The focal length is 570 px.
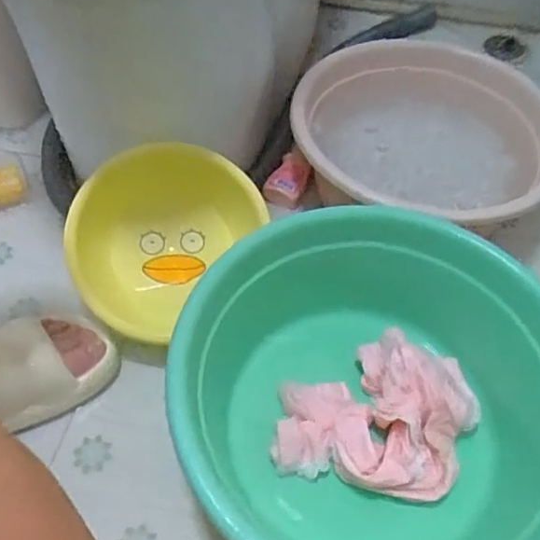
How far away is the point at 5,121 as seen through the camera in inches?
34.04

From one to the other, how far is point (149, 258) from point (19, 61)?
328mm

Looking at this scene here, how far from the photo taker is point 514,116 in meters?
0.75

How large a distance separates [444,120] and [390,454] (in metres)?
0.47

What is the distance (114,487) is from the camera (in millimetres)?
598

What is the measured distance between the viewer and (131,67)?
86.2cm

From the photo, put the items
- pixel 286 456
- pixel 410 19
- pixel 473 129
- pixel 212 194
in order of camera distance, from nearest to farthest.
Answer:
pixel 286 456 < pixel 212 194 < pixel 473 129 < pixel 410 19

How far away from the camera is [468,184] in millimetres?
733

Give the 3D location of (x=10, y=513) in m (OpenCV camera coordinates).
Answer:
(-0.138, 0.130, 0.307)

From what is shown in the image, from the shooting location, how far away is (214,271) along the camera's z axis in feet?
1.87

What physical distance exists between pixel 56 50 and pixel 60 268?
27.1cm

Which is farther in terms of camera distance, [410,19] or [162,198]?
[410,19]

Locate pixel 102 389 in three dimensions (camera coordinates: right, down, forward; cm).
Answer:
(-19.2, 13.7, 65.4)

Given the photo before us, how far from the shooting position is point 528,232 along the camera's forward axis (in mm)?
789

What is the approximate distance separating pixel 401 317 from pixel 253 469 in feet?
0.88

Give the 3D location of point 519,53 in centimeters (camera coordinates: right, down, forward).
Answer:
(48.3, -41.8, 108.4)

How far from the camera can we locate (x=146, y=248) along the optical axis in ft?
2.36

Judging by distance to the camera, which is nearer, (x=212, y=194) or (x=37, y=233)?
(x=212, y=194)

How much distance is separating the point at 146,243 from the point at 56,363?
0.19m

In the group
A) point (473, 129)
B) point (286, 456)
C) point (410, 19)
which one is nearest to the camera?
point (286, 456)

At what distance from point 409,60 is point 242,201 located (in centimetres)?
36.9

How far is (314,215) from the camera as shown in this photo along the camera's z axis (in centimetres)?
62.2

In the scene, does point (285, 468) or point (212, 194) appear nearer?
point (285, 468)
